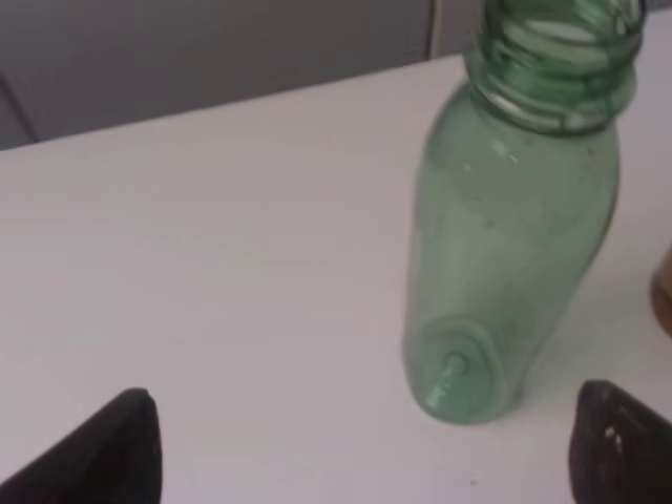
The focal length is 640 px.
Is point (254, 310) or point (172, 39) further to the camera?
point (172, 39)

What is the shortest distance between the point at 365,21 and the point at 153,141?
0.246 meters

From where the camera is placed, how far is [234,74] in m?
0.595

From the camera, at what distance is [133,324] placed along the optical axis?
1.246ft

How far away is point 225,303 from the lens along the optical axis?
0.388m

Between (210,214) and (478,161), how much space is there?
9.77 inches

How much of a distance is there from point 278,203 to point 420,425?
0.178m

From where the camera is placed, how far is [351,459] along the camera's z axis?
1.093ft

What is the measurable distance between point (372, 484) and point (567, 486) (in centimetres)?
9.8

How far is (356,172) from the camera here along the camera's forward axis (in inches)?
17.87

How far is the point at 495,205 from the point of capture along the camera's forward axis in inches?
8.86

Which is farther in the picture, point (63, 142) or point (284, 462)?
point (63, 142)

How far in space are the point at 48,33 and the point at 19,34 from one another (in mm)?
22

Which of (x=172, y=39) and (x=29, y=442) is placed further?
(x=172, y=39)

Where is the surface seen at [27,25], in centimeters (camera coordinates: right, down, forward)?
(-24.1, -17.6, 50.8)

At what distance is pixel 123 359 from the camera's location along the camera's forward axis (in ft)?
1.202

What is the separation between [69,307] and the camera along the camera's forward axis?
0.387 m

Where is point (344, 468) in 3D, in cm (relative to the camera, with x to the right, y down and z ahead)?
(0.5, 11.3, 33.0)

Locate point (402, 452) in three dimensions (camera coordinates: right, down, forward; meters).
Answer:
(0.036, 0.106, 0.335)

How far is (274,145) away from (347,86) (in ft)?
0.282

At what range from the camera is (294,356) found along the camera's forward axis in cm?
36.8
